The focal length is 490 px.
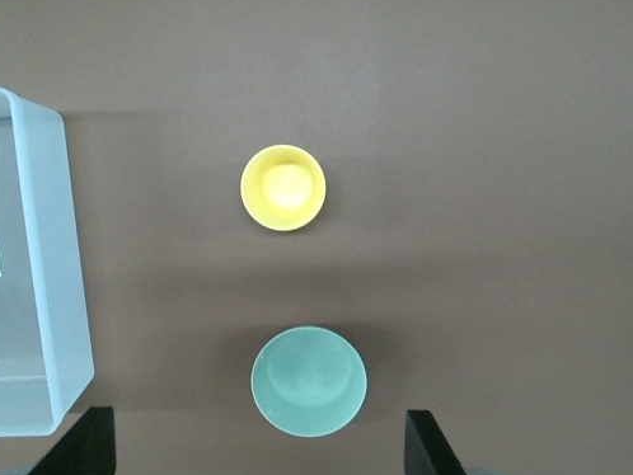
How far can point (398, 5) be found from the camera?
48.7cm

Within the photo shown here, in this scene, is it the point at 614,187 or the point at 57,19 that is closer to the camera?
the point at 57,19

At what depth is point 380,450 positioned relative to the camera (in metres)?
0.576

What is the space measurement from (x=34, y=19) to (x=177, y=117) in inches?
6.87

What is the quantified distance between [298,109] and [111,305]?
0.299 meters

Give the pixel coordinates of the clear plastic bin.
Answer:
[69,252]

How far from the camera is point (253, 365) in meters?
0.557

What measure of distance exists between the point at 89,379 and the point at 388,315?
1.108ft

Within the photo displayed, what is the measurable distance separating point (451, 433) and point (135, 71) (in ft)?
1.725

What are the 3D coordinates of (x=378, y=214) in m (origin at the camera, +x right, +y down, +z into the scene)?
(0.065, -0.025, 0.530)

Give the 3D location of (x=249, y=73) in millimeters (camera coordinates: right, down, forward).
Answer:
(-69, -169, 502)

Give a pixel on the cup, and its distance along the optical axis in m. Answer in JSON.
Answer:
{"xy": [284, 188], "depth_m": 0.512}

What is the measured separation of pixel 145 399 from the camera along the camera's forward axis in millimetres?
563

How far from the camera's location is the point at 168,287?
1.772 feet

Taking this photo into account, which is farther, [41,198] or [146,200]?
[146,200]

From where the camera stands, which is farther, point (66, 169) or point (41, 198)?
point (66, 169)

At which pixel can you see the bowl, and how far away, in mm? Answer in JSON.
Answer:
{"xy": [308, 381], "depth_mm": 550}

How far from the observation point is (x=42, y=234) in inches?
17.16

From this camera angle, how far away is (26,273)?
20.98 inches

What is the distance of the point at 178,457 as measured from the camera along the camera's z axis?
0.577 meters
